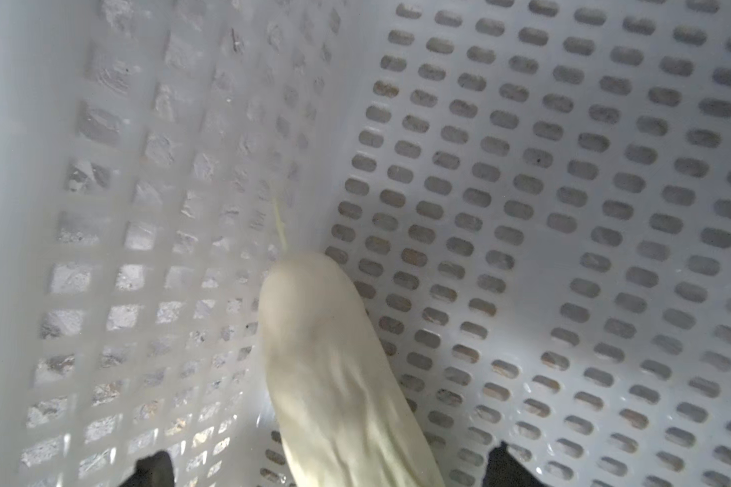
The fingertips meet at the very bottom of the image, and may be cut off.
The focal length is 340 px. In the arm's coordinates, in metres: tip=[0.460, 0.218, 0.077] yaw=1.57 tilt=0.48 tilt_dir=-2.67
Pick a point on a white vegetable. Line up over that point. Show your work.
White vegetable: pixel (368, 478)
Going straight down, the gripper lands at: (331, 456)
Offset right in the image ≈ 0.010 m
Offset up in the image ≈ -0.007 m
Image right, in the arm's axes = (cos(yaw), sin(yaw)) = (cos(1.57), sin(1.57)) = (0.001, 1.000)
Image up, in the arm's axes = (-sin(yaw), cos(yaw)) = (-1.000, 0.001)
Move = offset right × image right + offset up × image up = 0.010 × (0.001, 1.000) + (-0.007) × (-1.000, 0.001) = (0.007, 0.010) m
Target = tip + move = (0.460, 0.218) + (0.007, 0.010) = (0.467, 0.228) m
Length of the move = √(0.007² + 0.010²) = 0.012 m
Lined up before the move (within 0.02 m)? 0.012 < 0.02, so yes
